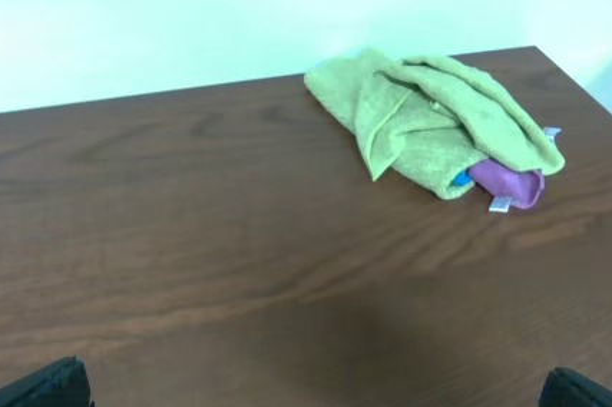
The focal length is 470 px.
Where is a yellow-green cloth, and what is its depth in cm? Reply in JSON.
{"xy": [432, 116], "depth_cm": 49.8}
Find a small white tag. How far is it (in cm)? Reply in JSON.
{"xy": [502, 202], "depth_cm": 49.3}
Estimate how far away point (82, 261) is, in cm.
43.5
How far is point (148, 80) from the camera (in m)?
0.62
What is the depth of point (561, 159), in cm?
51.6
